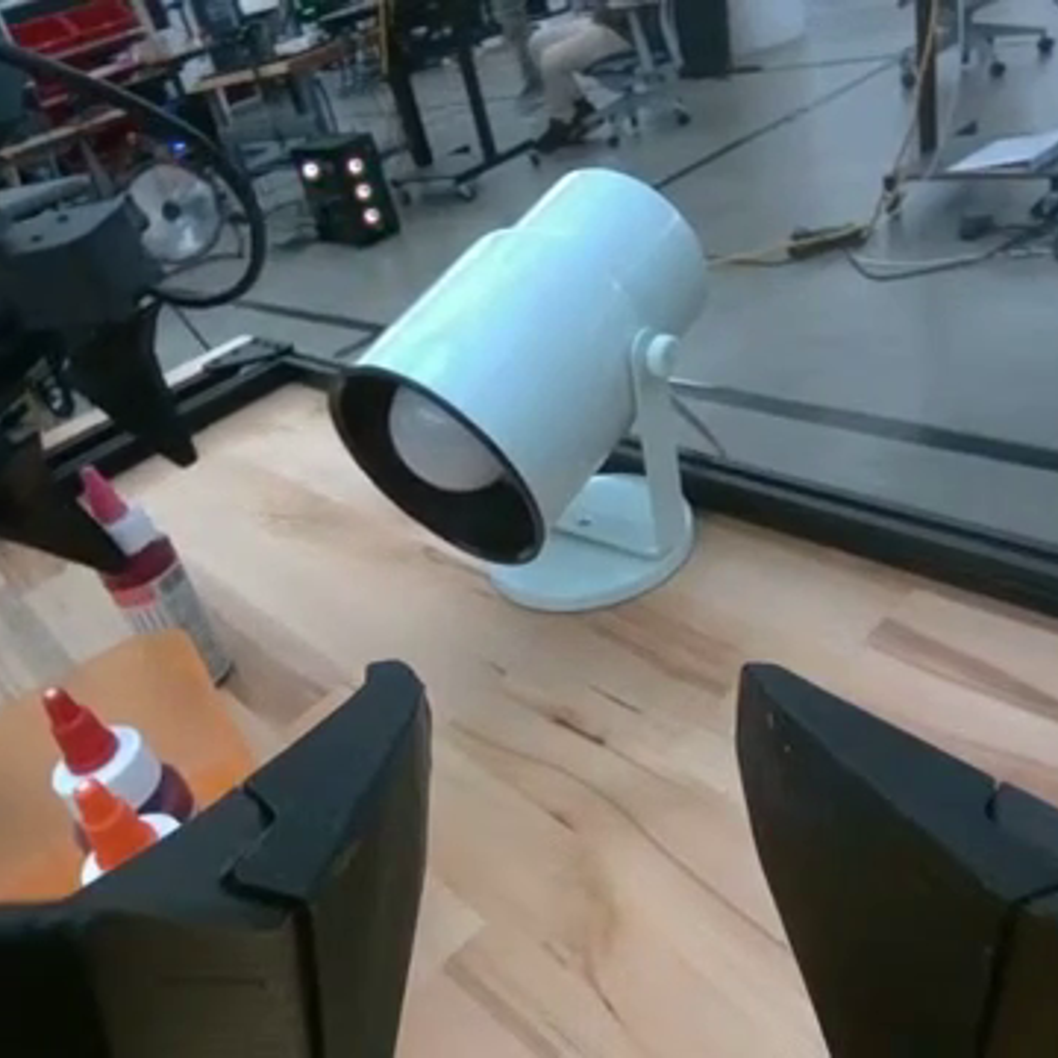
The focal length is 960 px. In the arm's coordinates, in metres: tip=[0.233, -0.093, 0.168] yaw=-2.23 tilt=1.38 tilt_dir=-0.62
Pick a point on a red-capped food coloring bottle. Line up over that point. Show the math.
Red-capped food coloring bottle: pixel (154, 592)
Going straight down, the gripper lands: below the image
Offset right in the image ≈ -0.198 m
Offset up in the image ≈ 0.267 m
Image right, in the arm's axes = (cos(yaw), sin(yaw)) = (cos(-2.23), sin(-2.23)) = (-0.612, -0.790)
Image up, in the arm's axes = (-sin(yaw), cos(yaw)) = (0.790, -0.612)
Move = offset right · image right + offset up · image up = -0.198 · (-0.612, -0.790) + 0.267 · (0.790, -0.612) = (0.332, -0.007) m
New position = tip + move = (0.233, -0.093) + (0.332, -0.007) = (0.565, -0.100) m
Distance to move = √(0.332² + (-0.007)²) = 0.332 m
Lined up before moving (within 0.02 m)? 0.332 ≥ 0.02, so no
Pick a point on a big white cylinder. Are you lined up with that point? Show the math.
Big white cylinder: pixel (506, 351)
Going straight down, the gripper lands: below the image
Offset right in the image ≈ -0.018 m
Offset up in the image ≈ 0.259 m
Image right, in the arm's axes = (cos(yaw), sin(yaw)) = (cos(-2.23), sin(-2.23)) = (-0.612, -0.790)
Image up, in the arm's axes = (-sin(yaw), cos(yaw)) = (0.790, -0.612)
Move = offset right · image right + offset up · image up = -0.018 · (-0.612, -0.790) + 0.259 · (0.790, -0.612) = (0.216, -0.144) m
New position = tip + move = (0.233, -0.093) + (0.216, -0.144) = (0.449, -0.237) m
Distance to move = √(0.216² + (-0.144)²) = 0.260 m
Lined up (within 0.02 m)? 0.260 ≥ 0.02, so no
